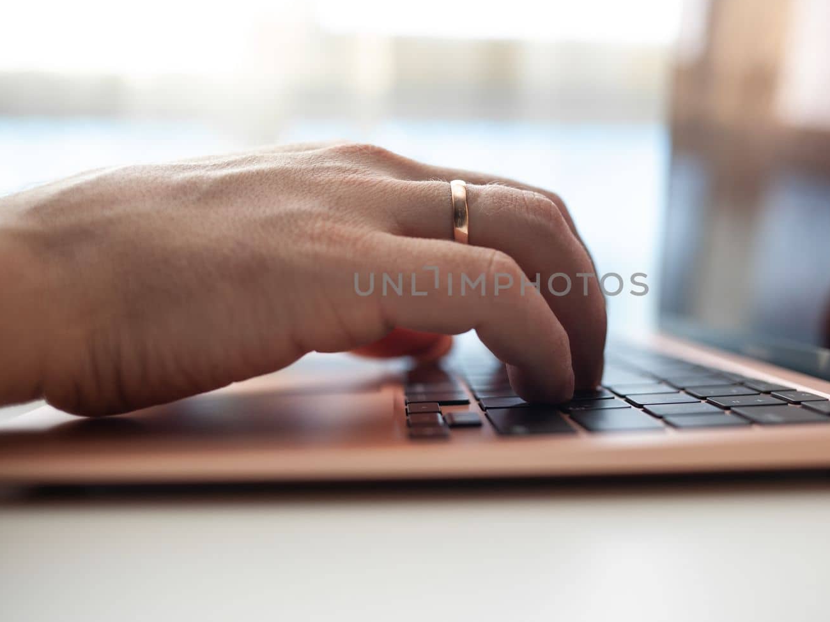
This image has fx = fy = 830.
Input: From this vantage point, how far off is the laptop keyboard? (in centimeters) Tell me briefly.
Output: 18.6 cm from the camera.
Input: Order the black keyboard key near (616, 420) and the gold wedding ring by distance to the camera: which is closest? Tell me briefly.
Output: The black keyboard key is in front.
